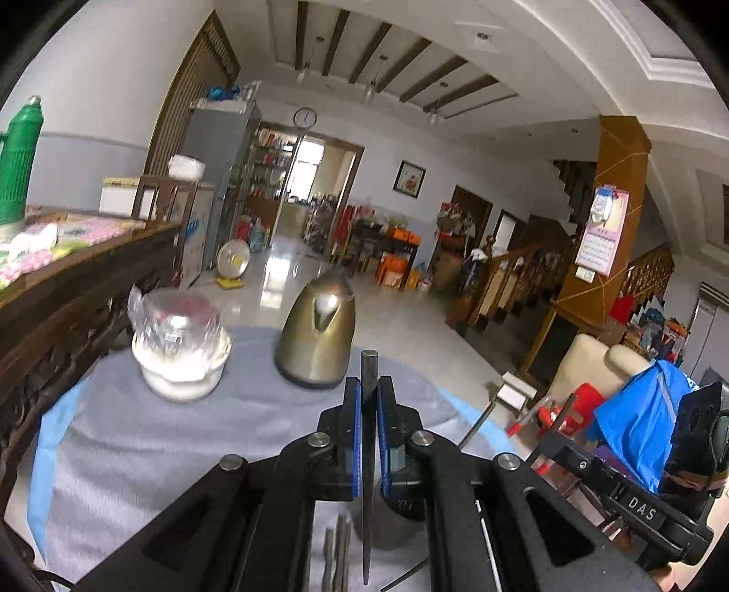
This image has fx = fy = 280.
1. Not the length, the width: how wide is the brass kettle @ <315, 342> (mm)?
133 mm
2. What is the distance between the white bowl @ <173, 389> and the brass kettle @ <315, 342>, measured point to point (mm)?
268 mm
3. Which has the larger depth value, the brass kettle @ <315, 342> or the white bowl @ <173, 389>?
the brass kettle
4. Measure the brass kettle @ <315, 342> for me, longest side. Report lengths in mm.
236 mm
